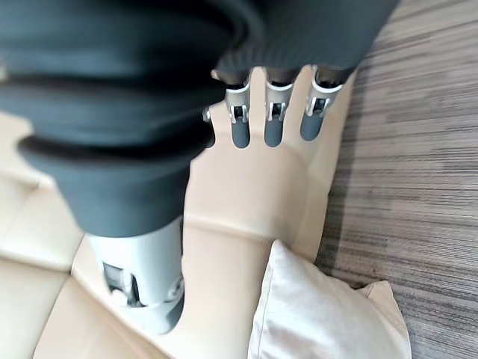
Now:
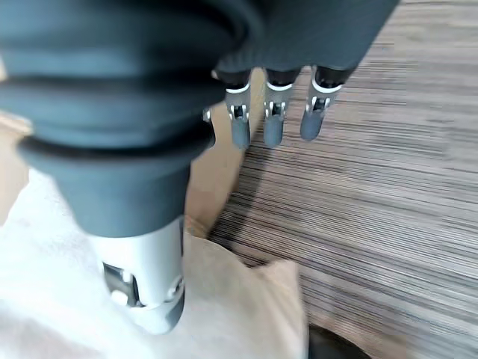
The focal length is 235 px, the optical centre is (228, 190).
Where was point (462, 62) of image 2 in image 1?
out of view
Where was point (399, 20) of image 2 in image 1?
[448, 45]
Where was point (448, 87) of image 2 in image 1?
out of view
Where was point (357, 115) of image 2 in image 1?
[423, 145]
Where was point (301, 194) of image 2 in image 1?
[384, 223]
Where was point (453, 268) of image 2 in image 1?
out of view
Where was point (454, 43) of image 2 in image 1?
out of view
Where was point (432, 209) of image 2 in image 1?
out of view
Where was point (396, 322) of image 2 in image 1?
out of view
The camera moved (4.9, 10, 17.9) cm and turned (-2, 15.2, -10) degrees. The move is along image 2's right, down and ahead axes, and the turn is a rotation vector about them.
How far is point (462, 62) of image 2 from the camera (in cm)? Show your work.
Same point in image 1: out of view, so can't triangulate
Depth: about 49.7 cm
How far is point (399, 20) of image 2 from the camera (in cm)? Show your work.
Same point in image 1: (448, 45)
Lens distortion: small
Corrected for the turn = (448, 45) rotated by (2, -15.2, 10) degrees = (372, 91)
Parallax in y = 91 - 20 = 71 px
Pixels from centre = 91 - 190 = -99 px
Depth = (focal length * move down - pixels from centre * move ahead) / parallax = (235 * 10 - (-99) * 17.9) / 71 = (2350 - (-1772.1)) / 71 = 4122.1 / 71 = 58.1 cm
